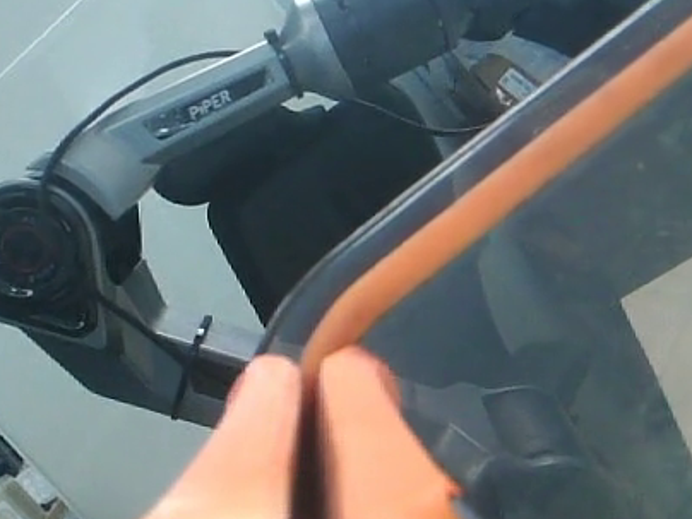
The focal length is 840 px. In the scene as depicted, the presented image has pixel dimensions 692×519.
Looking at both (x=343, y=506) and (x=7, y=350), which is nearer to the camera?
(x=343, y=506)

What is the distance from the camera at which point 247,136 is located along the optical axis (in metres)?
1.127

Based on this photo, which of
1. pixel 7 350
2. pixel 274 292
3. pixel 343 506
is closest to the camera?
pixel 343 506

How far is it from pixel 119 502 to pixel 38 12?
1.133 meters

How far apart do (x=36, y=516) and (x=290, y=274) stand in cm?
129.0

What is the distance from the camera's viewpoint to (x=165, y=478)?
199.7 centimetres

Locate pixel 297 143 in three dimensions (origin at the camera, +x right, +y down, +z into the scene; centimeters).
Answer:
(-6.7, -16.0, 115.1)

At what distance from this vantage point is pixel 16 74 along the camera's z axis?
170.4 centimetres

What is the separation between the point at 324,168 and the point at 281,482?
1.082 meters

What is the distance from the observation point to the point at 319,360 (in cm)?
11.3

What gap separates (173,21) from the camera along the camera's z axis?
1647mm

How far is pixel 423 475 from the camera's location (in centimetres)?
8.6

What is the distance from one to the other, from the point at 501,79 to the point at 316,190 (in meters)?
1.110

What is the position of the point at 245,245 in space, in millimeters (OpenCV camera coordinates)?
(-151, -21, 1270)

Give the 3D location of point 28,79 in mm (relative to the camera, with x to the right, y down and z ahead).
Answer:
(-656, -371, 1706)

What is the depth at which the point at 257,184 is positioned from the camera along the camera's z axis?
1219mm

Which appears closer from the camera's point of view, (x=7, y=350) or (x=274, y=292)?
(x=274, y=292)

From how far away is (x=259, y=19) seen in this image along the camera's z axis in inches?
64.44

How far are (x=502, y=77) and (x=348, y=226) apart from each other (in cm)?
111.1

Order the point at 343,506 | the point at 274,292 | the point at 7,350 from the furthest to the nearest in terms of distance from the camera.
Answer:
the point at 7,350
the point at 274,292
the point at 343,506

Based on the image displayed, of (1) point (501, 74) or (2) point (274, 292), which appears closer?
(2) point (274, 292)

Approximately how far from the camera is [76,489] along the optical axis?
2.029 m

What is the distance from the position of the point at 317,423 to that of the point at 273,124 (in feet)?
3.401
